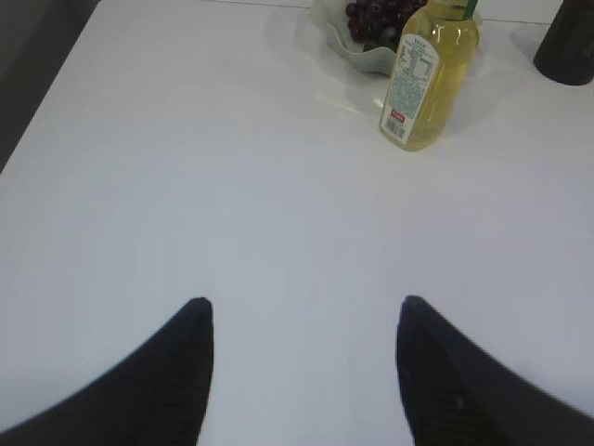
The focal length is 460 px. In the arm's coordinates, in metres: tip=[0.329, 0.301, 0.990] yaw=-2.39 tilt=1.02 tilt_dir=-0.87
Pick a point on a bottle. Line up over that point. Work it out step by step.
Bottle: at (427, 76)
Going straight down, the gripper lands: below the picture
Error right in the picture ≈ 0.121 m
Error up in the picture ≈ 0.291 m
Picture right, in the arm's axes = (cos(yaw), sin(yaw)) = (cos(-2.39), sin(-2.39)) = (-0.731, -0.683)
Picture up, in the arm's axes = (-sin(yaw), cos(yaw)) = (0.683, -0.731)
Move = error right * picture right + error up * picture up = 0.121 * (-0.731, -0.683) + 0.291 * (0.683, -0.731) = (0.110, -0.295) m
New position = tip + move = (0.329, 0.301) + (0.110, -0.295) = (0.439, 0.006) m
Length of the move = sqrt(0.110^2 + (-0.295)^2) = 0.315 m
Lined up before moving (within 0.02 m)? 0.315 >= 0.02, so no
